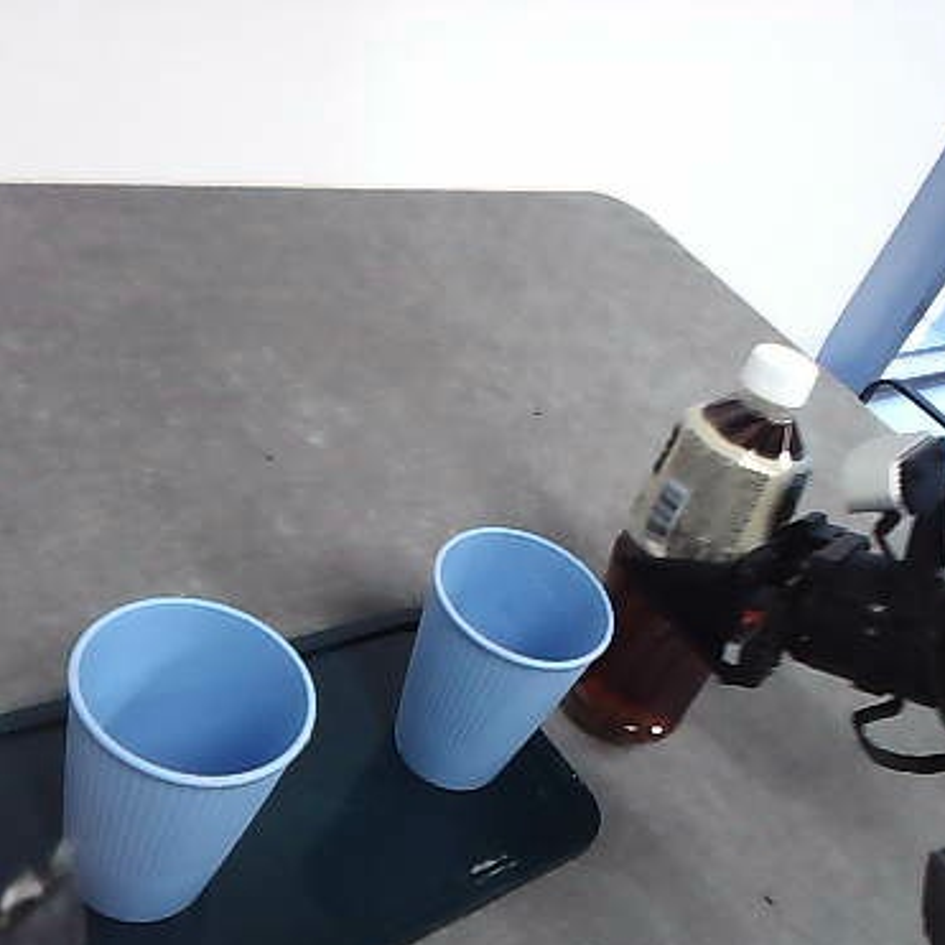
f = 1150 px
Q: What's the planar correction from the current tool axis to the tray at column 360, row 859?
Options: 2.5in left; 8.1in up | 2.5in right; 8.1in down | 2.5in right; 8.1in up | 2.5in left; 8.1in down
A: 2.5in left; 8.1in down
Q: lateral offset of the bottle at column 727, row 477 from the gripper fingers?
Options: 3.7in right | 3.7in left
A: 3.7in right
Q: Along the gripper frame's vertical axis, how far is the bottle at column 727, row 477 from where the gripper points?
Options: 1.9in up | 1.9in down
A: 1.9in down
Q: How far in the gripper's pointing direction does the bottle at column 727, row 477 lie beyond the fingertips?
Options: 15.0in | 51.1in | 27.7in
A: 15.0in
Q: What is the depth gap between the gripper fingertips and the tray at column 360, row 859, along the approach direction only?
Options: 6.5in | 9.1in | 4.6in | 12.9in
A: 12.9in
